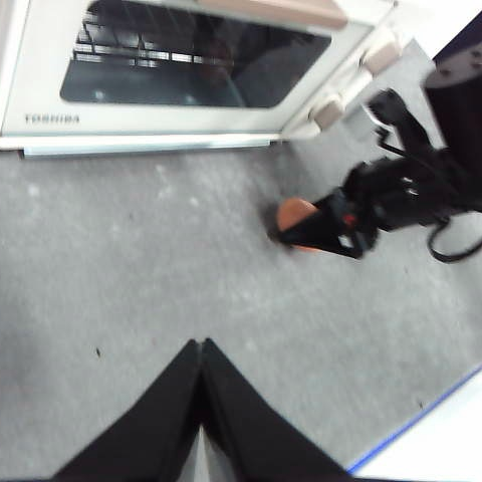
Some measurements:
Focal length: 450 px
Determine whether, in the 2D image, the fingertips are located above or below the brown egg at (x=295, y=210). The fingertips appear below the brown egg at (x=295, y=210) in the 2D image.
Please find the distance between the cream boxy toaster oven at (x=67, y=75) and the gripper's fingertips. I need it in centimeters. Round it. Something like 24 centimeters.
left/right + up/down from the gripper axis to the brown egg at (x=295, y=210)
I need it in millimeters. The sideways and vertical offset from the gripper's axis to the brown egg at (x=295, y=210) is 93 millimeters to the right and 59 millimeters down.
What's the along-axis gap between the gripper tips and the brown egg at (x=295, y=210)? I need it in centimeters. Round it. The brown egg at (x=295, y=210): 33 centimeters.
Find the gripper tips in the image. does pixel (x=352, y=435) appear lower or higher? Pixel (x=352, y=435) is lower in the image.
